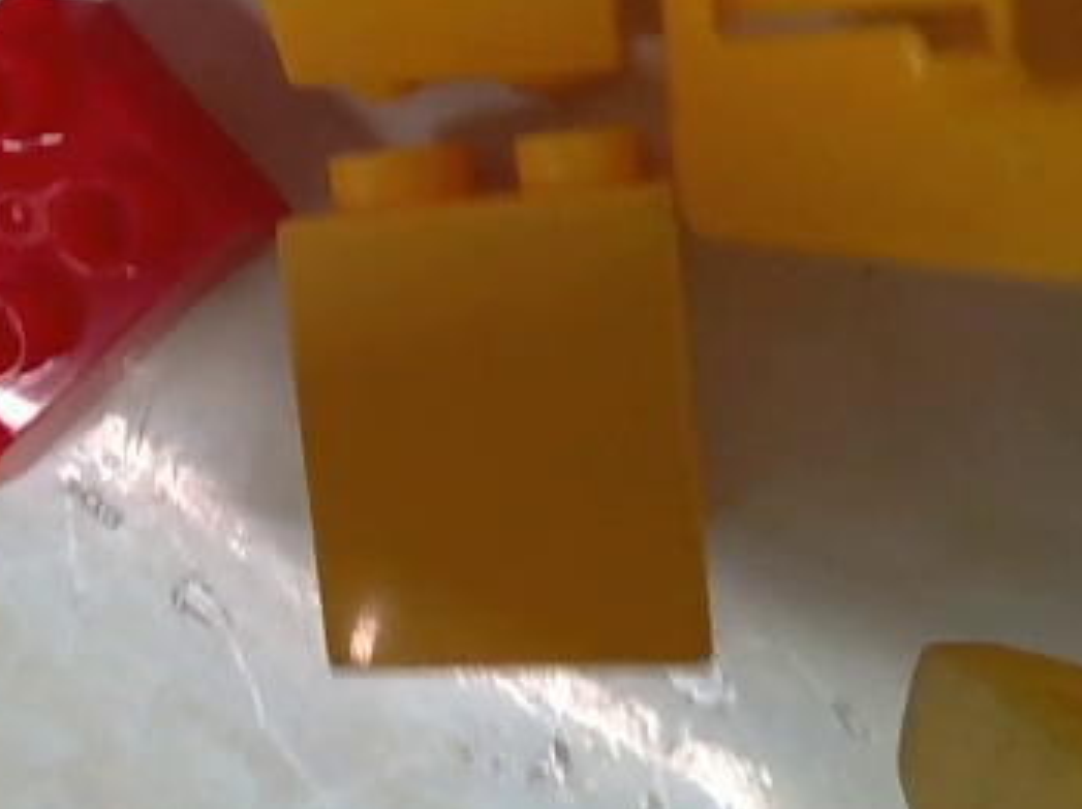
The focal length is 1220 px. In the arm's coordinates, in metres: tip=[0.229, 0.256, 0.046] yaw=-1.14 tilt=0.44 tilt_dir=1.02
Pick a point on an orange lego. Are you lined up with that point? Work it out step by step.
Orange lego: at (494, 423)
Where the gripper would land: (429, 666)
Offset right in the picture ≈ 0.006 m
Offset up in the picture ≈ 0.022 m
Picture right, in the arm's axes = (cos(yaw), sin(yaw)) = (cos(-1.14), sin(-1.14)) = (0.418, -0.909)
Picture up, in the arm's axes = (-sin(yaw), cos(yaw)) = (0.909, 0.418)
Move = offset right × picture right + offset up × picture up = 0.006 × (0.418, -0.909) + 0.022 × (0.909, 0.418) = (0.023, 0.004) m
New position = tip + move = (0.229, 0.256) + (0.023, 0.004) = (0.252, 0.260) m
Distance to move = √(0.023² + 0.004²) = 0.023 m
Lined up (within 0.02 m)? 0.023 ≥ 0.02, so no
